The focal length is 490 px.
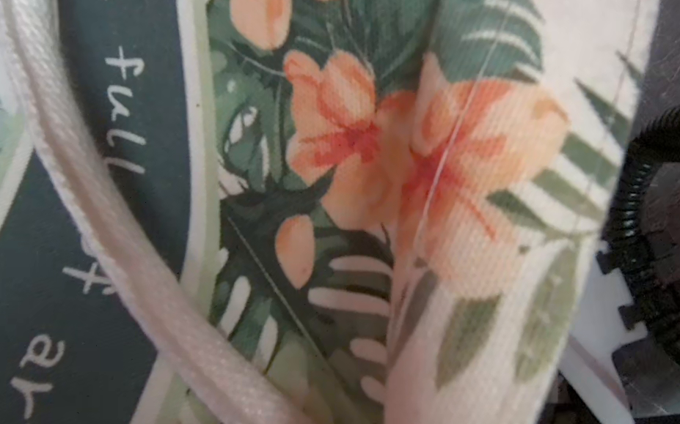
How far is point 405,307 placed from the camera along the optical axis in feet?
0.257

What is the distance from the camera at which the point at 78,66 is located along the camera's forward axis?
0.484 ft

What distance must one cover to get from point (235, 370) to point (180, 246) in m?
0.034

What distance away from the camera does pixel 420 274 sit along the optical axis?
77 mm

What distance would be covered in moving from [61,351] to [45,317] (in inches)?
0.41

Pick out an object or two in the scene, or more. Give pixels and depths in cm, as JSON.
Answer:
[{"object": "canvas bag", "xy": [387, 103], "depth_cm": 9.5}]

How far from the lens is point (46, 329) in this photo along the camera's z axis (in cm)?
14.3

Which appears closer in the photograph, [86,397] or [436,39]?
[436,39]

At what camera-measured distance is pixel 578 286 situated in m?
0.069

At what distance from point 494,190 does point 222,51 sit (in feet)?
0.254

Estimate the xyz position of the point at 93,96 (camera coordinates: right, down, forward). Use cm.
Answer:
(-6.7, -3.0, 14.5)

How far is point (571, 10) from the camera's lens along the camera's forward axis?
0.245ft

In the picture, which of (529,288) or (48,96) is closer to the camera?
(529,288)

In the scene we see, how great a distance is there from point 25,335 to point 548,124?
0.469 feet

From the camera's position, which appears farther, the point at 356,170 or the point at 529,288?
the point at 356,170

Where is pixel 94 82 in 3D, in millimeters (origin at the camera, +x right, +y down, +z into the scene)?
(-67, -34, 145)

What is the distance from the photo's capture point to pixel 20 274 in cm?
15.0

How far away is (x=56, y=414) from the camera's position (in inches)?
5.38
